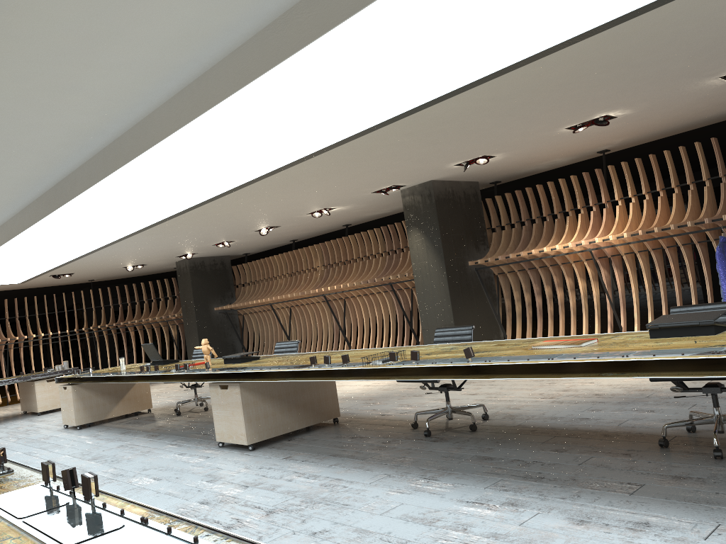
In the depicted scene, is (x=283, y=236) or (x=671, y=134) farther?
(x=283, y=236)

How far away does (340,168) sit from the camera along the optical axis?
737 cm

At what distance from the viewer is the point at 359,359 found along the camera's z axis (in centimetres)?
505

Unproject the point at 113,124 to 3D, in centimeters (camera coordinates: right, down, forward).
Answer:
(-184, -101, 463)

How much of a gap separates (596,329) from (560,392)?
8.50 ft

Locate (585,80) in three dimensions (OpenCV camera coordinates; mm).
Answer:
(1885, -1530, 5316)

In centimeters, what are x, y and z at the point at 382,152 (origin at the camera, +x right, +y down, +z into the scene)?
(21, -119, 686)

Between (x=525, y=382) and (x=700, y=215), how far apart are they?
283 cm

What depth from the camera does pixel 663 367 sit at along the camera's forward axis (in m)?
3.13

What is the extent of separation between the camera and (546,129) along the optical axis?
693 cm

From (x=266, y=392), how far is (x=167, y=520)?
14.6 ft

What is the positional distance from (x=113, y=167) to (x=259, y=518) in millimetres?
2975

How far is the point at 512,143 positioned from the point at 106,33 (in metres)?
5.16

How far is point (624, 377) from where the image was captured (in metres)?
3.01

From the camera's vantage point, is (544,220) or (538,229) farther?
(544,220)

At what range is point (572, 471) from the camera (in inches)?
150

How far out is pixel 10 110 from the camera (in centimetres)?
407

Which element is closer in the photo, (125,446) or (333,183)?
(125,446)

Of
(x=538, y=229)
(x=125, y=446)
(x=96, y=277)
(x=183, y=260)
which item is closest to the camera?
(x=125, y=446)

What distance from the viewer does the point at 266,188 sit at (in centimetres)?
789

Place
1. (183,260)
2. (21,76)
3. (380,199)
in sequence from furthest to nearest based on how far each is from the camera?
(183,260), (380,199), (21,76)

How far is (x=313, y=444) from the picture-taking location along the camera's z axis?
18.5 ft

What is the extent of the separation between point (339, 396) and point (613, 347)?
5318 millimetres
